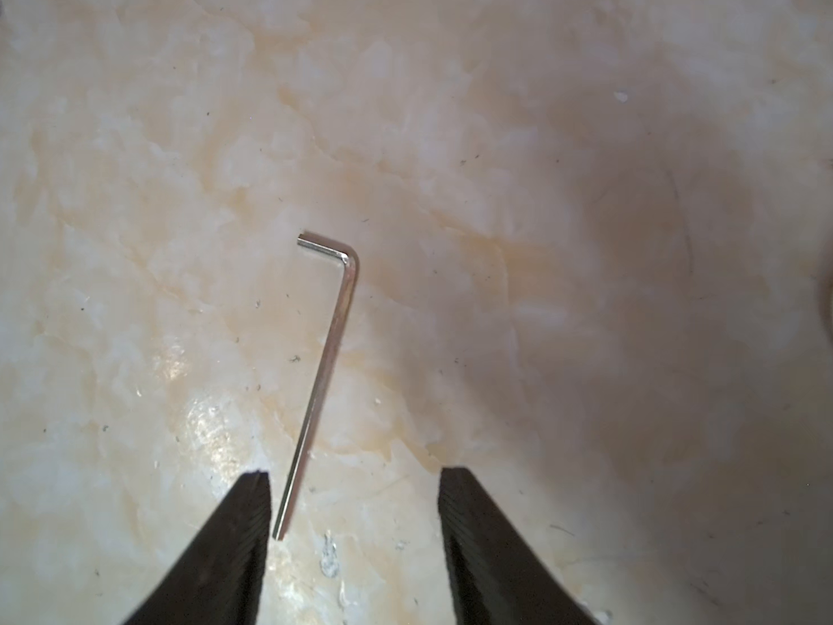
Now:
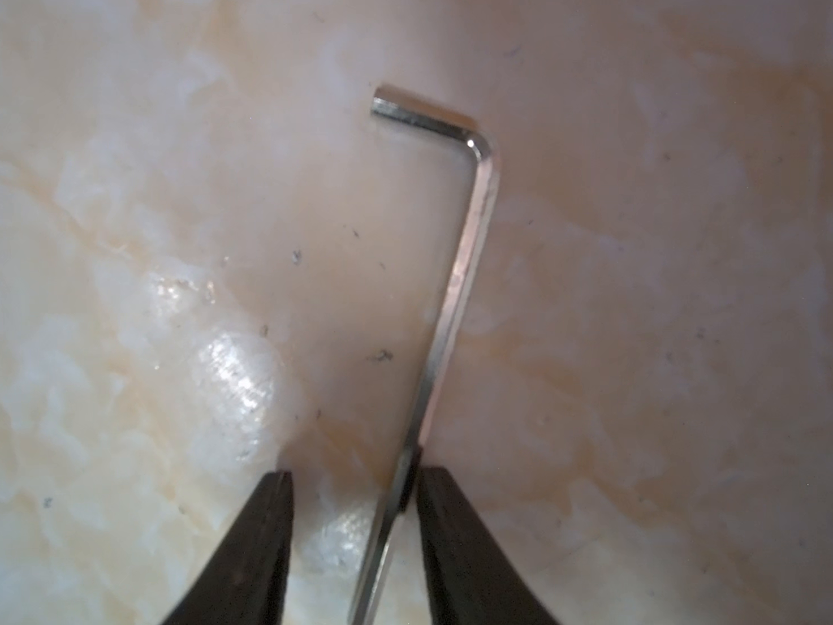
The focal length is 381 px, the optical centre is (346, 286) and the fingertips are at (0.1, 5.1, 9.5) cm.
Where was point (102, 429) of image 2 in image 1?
[144, 386]
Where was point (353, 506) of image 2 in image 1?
[271, 444]
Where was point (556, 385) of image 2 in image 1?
[383, 383]
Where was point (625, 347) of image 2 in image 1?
[418, 364]
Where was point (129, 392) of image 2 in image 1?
[162, 367]
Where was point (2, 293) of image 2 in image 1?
[110, 310]
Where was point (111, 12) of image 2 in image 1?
[189, 189]
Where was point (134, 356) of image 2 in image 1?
[169, 348]
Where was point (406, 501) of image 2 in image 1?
[303, 447]
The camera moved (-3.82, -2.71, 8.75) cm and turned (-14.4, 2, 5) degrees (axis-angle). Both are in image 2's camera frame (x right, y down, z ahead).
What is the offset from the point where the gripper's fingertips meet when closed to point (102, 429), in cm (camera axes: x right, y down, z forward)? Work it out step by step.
Match in image 1: (144, 386)
Lens distortion: small
Corrected for the turn = (144, 386) rotated by (14.4, -2, -5) degrees = (140, 306)
Parallax in y = 306 - 429 = -123 px
Pixels from centre = 306 - 286 = 20 px
Depth = (focal length · move down - pixels from centre · move ahead) / parallax = (381 · (-2.71) - 20 · 8.75) / (-123) = (-1032.51 - 175) / (-123) = -1207.51 / (-123) = 9.8 cm
Right of the camera ≈ -6.3 cm
Down from the camera ≈ 3.4 cm
Offset = (right, down, depth) - fingertips = (-6.3, 3.4, 9.8) - (0.1, 5.1, 9.5) = (-6.4, -1.7, 0.3) cm
Between the fingers? no
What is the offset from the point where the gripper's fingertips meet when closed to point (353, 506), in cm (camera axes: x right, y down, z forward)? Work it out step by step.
Match in image 1: (271, 444)
Lens distortion: small
Corrected for the turn = (271, 444) rotated by (14.4, -2, -5) degrees = (272, 347)
Parallax in y = 347 - 506 = -159 px
Pixels from centre = 347 - 286 = 61 px
Depth = (focal length · move down - pixels from centre · move ahead) / parallax = (381 · (-2.71) - 61 · 8.75) / (-159) = (-1032.51 - 533.75) / (-159) = -1566.26 / (-159) = 9.9 cm
Right of the camera ≈ 0.2 cm
Down from the camera ≈ 5.3 cm
Offset = (right, down, depth) - fingertips = (0.2, 5.3, 9.9) - (0.1, 5.1, 9.5) = (0.1, 0.2, 0.4) cm
Between the fingers? yes
